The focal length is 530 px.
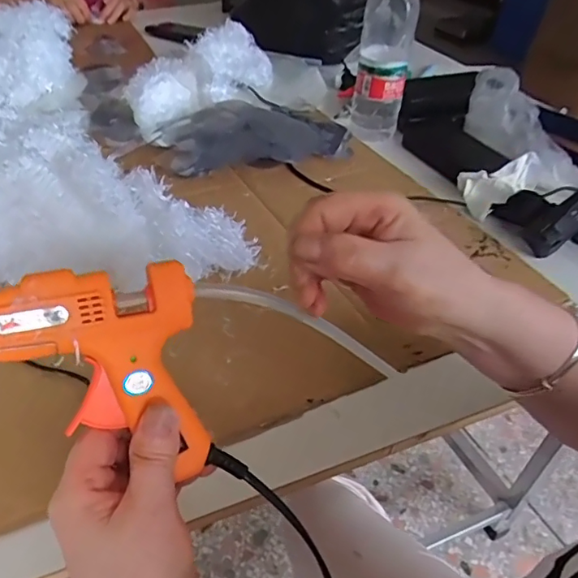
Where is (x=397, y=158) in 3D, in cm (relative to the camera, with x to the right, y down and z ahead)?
(14.2, -17.2, 72.6)

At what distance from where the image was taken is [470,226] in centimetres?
59.4

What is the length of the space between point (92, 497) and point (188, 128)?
1.758 ft

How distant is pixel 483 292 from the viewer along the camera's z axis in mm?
291

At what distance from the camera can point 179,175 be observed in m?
0.641

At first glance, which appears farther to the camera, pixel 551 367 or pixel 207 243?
pixel 207 243

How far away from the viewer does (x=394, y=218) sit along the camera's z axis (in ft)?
0.920

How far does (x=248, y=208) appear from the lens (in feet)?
2.092

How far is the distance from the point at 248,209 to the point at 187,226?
0.478 ft

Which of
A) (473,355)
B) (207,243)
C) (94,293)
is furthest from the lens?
(207,243)

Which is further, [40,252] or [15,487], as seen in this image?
[40,252]

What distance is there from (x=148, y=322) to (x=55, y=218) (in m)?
0.265

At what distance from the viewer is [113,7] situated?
3.871 ft

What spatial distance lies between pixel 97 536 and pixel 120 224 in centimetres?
31.0

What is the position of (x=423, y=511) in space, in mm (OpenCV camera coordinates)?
(294, 491, 1157)

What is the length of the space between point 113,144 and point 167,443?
596 mm

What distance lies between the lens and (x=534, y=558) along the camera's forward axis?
1.107 m

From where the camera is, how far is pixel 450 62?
1.017m

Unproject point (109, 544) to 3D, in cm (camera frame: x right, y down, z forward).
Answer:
(-8.0, 11.4, 22.3)

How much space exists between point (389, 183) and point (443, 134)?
0.476ft

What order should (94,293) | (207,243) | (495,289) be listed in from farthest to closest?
1. (207,243)
2. (495,289)
3. (94,293)

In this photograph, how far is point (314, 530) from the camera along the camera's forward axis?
1.765 ft

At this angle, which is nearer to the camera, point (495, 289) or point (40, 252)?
point (495, 289)
